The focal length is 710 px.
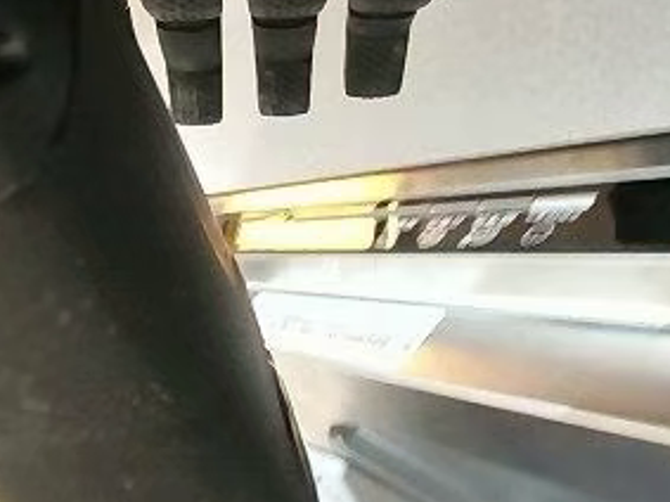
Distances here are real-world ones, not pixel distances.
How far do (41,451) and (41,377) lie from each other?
1.0cm

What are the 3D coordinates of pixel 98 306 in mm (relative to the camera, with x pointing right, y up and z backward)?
(-23, -5, -66)

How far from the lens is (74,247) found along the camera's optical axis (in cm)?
6.3

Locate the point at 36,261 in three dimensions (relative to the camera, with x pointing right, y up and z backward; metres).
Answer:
(-0.027, -0.001, -0.061)

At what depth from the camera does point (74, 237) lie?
0.06 m

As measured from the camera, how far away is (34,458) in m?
0.07

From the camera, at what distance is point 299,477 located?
99 millimetres

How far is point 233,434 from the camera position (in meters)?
0.08

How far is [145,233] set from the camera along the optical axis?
69 millimetres

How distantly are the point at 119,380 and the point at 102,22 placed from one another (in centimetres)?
3.5

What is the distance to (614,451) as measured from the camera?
0.15 metres

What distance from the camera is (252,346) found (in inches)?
3.47

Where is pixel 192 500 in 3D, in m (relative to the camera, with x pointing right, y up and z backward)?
(-0.017, -0.029, -0.082)

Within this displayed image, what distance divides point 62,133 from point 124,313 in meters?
0.02

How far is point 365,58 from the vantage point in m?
0.16

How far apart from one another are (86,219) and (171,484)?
0.03 meters
